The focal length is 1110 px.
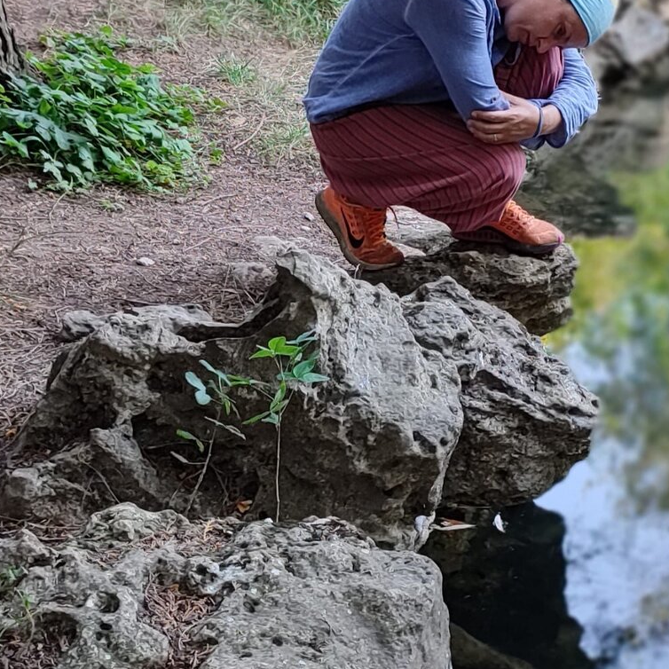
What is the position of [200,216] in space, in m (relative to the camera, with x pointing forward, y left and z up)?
(4.05, 0.48, 0.43)

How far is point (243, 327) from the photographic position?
260 cm

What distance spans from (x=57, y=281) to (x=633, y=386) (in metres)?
2.04

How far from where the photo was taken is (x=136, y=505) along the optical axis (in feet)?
7.65

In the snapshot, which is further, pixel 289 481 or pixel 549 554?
pixel 549 554

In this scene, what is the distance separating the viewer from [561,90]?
9.80 ft

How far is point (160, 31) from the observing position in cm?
562

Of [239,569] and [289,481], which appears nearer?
[239,569]

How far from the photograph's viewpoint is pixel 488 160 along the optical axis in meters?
2.97

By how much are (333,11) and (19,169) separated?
2.74m

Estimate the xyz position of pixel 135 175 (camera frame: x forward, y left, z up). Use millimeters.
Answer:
(4133, 737, 591)

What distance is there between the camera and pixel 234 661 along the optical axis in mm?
1762

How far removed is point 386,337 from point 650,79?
6.63m

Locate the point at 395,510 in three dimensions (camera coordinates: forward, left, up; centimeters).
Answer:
(250, -14, -39)

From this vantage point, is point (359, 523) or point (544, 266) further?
point (544, 266)

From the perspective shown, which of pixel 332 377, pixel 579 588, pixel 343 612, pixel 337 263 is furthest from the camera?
pixel 337 263

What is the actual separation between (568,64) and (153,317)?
1.41m

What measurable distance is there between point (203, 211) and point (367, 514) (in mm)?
1923

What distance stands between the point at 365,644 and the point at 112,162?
8.84 feet

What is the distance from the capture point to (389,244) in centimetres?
339

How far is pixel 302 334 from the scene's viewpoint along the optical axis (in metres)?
2.43

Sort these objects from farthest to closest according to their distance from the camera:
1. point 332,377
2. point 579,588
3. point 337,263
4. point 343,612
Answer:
point 337,263, point 579,588, point 332,377, point 343,612

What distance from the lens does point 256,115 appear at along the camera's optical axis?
5029 millimetres
